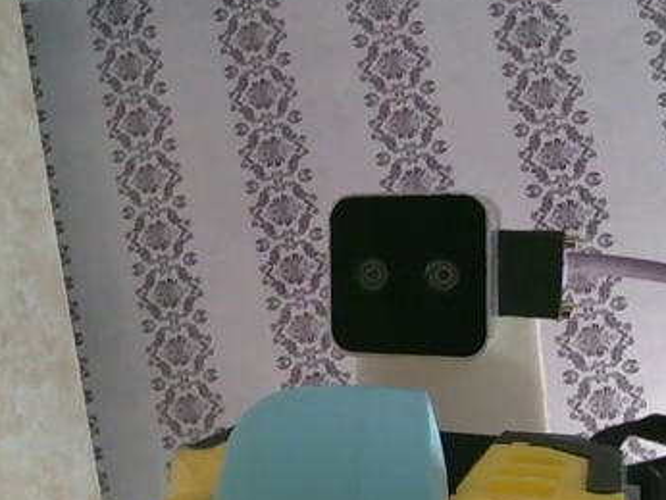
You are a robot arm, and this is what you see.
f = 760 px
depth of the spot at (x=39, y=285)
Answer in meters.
0.659 meters.
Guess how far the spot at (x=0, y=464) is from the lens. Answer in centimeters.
54.9 centimeters.
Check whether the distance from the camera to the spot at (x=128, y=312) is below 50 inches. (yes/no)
Yes.
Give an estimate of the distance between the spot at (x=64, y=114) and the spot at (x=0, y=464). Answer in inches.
15.3 inches.
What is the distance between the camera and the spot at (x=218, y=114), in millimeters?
771 millimeters.
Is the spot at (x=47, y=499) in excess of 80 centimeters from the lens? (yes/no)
No.
